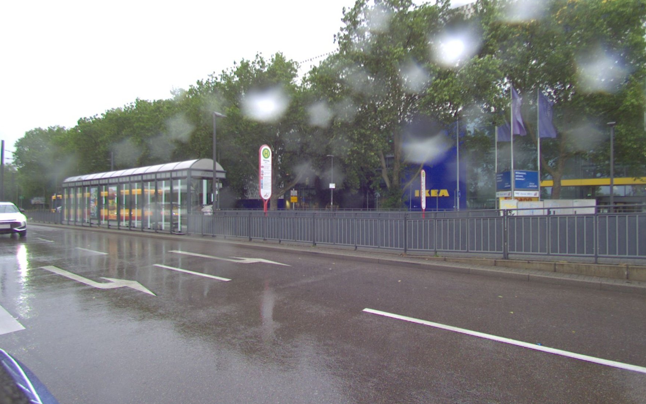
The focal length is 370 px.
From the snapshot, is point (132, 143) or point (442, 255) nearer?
point (442, 255)

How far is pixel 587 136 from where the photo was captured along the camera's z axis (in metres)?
30.0

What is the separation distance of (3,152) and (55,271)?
45.6 m

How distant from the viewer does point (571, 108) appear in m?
32.4

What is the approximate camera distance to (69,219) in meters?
24.6

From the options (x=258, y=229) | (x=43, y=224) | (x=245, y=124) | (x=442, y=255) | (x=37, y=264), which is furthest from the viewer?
(x=245, y=124)

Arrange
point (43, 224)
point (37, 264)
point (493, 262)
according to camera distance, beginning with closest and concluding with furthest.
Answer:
point (493, 262), point (37, 264), point (43, 224)

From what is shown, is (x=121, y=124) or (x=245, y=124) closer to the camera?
(x=245, y=124)

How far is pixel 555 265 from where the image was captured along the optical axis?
6584 millimetres

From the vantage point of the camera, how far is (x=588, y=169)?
153ft

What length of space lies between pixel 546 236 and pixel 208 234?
35.6 feet

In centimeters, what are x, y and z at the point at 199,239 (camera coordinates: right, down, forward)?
(-457, 135, 1356)

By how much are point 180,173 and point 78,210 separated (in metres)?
12.7

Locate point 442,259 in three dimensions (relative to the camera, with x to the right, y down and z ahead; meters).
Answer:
(2.53, 1.18, 7.90)

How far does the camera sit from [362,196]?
68538mm

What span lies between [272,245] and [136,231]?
10.1 meters

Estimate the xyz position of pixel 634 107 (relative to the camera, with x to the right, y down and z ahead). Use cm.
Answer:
(2153, -633, 2567)

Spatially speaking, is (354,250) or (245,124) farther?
(245,124)

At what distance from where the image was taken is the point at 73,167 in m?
71.7

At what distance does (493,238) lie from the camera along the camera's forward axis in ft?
24.2

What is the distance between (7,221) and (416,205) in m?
53.7

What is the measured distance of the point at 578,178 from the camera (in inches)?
1870

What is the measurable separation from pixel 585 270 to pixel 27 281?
10151 millimetres
